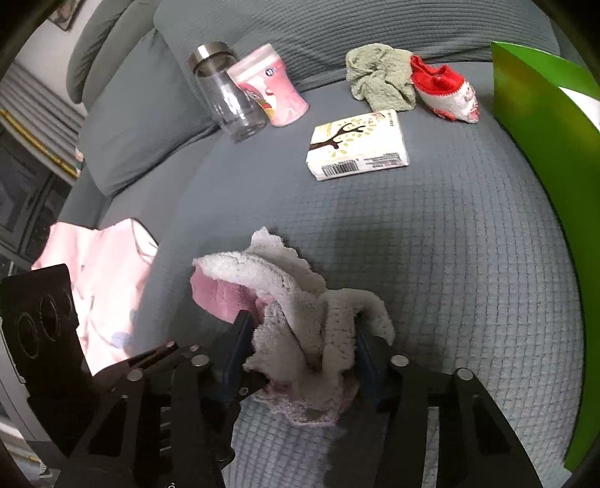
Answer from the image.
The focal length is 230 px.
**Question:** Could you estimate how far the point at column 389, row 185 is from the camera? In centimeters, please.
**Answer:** 14.7

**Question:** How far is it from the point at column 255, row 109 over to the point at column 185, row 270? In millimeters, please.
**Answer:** 234

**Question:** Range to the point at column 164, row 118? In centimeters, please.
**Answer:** 36.8

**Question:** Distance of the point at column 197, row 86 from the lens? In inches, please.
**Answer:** 12.8

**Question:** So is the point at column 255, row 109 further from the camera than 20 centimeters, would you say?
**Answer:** Yes.

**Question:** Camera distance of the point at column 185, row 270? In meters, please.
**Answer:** 0.228

